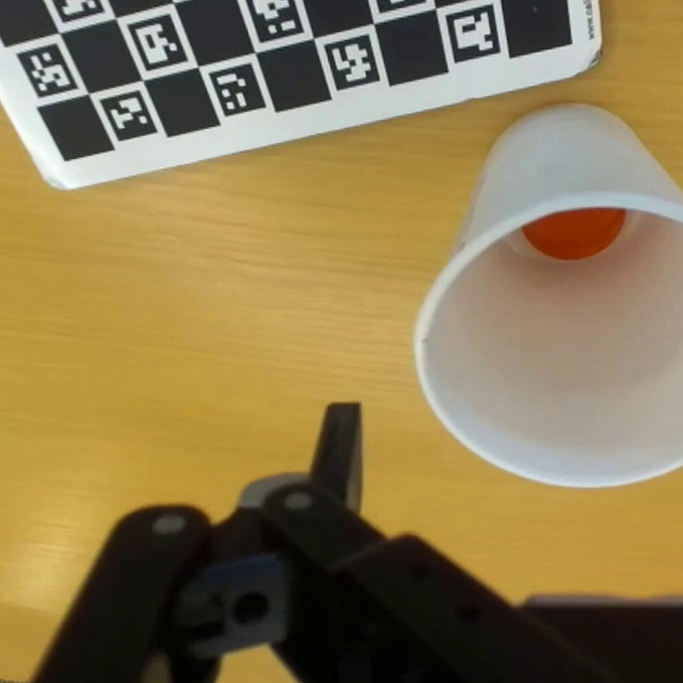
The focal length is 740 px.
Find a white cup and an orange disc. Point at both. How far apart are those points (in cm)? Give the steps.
White cup: at (599, 352), depth ~ 23.5 cm
Orange disc: at (574, 234), depth ~ 27.6 cm
Offset across the image ~ 4.3 cm
Depth offset = 27.6 - 23.5 = 4.1 cm
Distance = sqrt(offset across the image**2 + depth offset**2) = sqrt(4.3**2 + 4.1**2) = 5.9 cm
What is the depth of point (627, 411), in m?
0.212
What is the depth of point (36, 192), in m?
0.297
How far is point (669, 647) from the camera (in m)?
0.088
